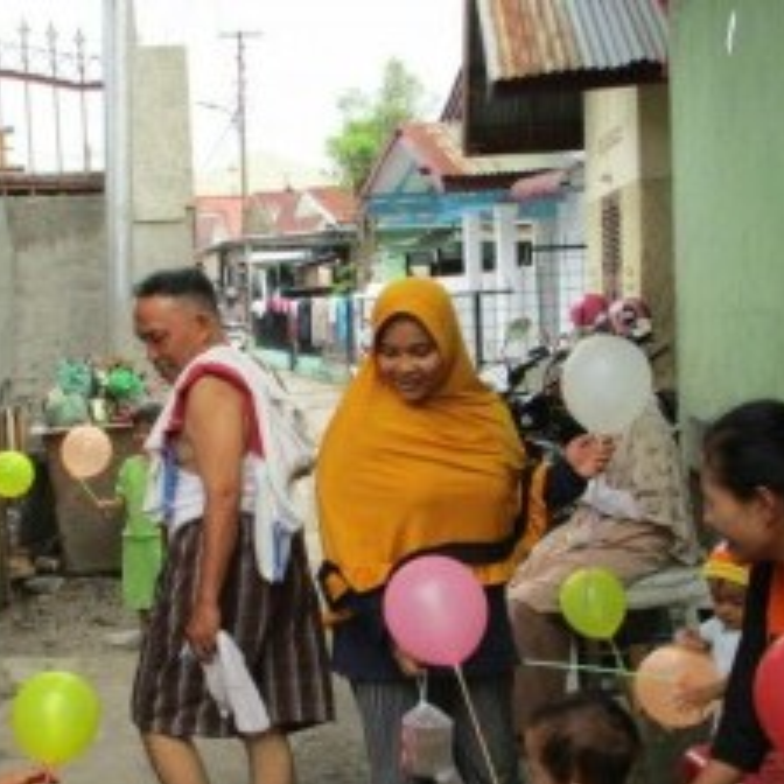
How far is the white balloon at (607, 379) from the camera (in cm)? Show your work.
Opposite edges: (608, 333), (608, 436)
Real size ≈ 27.8 cm
Apparent size = 436 − 333 = 103 px
Focal length ≈ 1600 px
Depth = focal length × real size / apparent size = 1600 × 27.8 / 103 = 431.8 cm
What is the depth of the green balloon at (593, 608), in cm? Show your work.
Opposite edges: (592, 567), (592, 640)
Real size ≈ 19.2 cm
Apparent size = 640 − 567 = 73 px
Depth = focal length × real size / apparent size = 1600 × 19.2 / 73 = 420.8 cm
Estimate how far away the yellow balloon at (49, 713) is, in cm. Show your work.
Opposite edges: (54, 670), (54, 769)
Real size ≈ 20.7 cm
Apparent size = 769 − 670 = 99 px
Depth = focal length × real size / apparent size = 1600 × 20.7 / 99 = 334.5 cm
